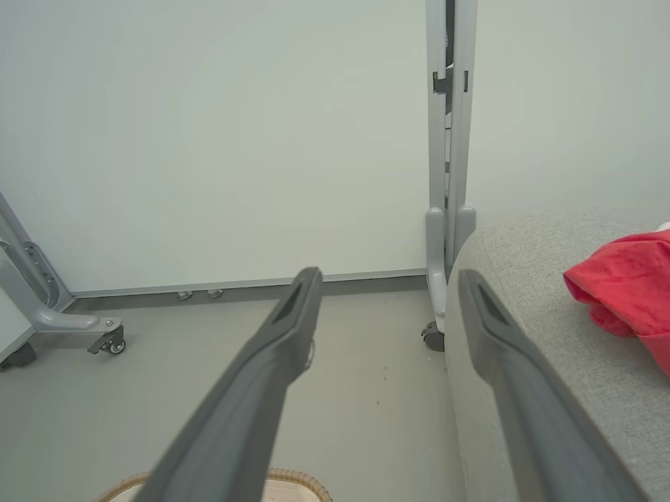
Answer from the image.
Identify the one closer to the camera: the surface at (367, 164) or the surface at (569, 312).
Looks like the surface at (569, 312).
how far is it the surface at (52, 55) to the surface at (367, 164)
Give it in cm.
Around 61.0 centimetres.
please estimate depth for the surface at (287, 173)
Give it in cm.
Close to 72.9 centimetres.
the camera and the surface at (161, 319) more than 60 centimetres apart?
yep
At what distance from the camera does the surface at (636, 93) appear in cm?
Maybe 55.4 centimetres.
